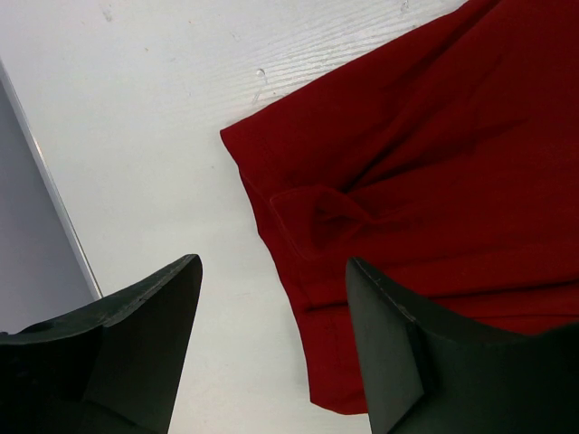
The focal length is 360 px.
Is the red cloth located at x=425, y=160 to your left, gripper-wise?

no

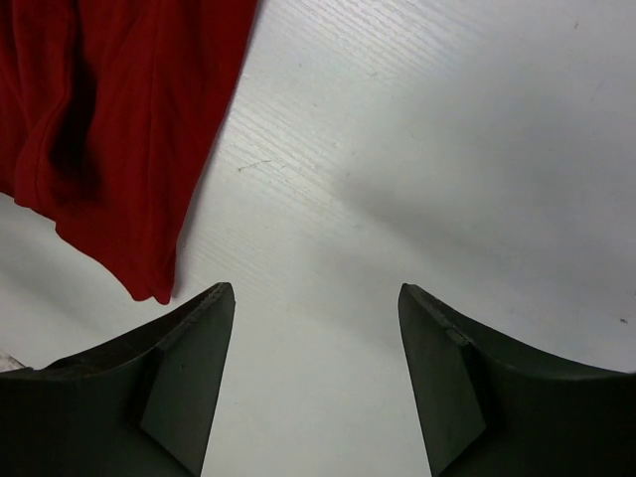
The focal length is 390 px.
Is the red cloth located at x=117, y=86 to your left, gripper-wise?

yes

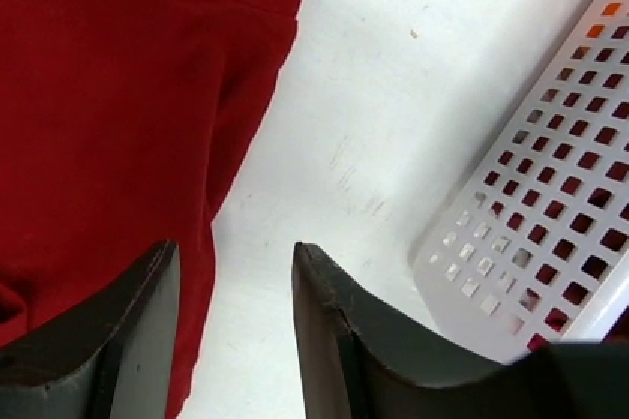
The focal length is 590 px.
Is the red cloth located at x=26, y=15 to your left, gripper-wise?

yes

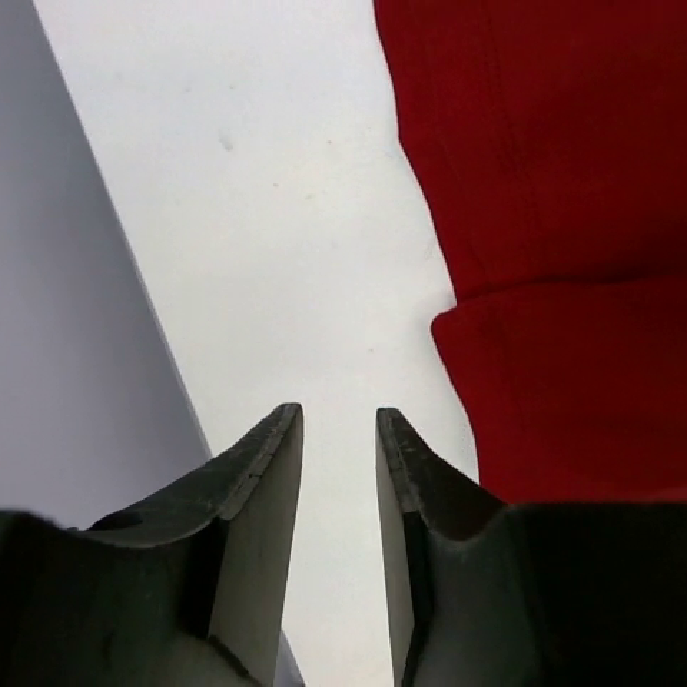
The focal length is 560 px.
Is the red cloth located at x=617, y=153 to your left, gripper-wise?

no

